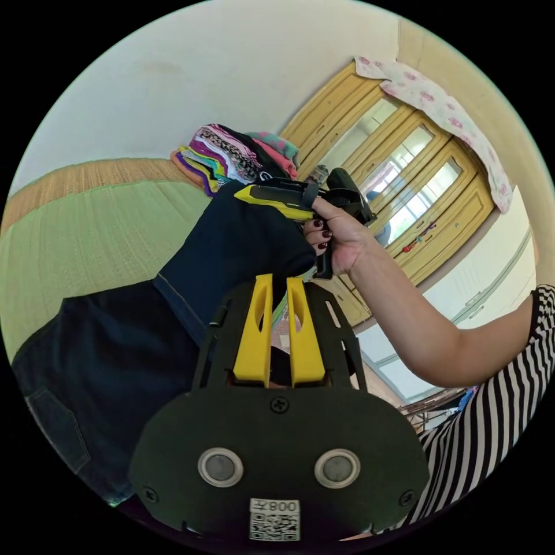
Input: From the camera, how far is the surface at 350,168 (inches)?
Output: The depth is 48.8 in.
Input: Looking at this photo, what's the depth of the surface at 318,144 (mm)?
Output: It's about 1203 mm away.
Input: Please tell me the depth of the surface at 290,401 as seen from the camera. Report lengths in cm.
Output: Around 4.8 cm.
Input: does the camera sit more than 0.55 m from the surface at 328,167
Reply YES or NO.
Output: YES.
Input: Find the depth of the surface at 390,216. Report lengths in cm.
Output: Looks like 129.4 cm.
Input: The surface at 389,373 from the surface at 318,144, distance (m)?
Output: Best guess: 3.186 m.
